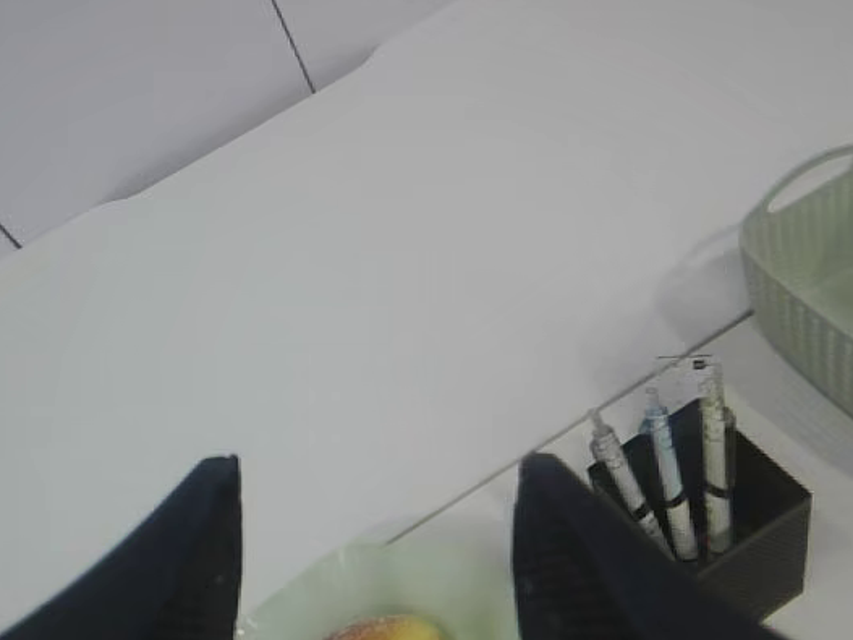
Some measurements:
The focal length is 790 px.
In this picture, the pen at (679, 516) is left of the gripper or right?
Right.
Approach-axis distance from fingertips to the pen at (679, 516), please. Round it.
24 centimetres.
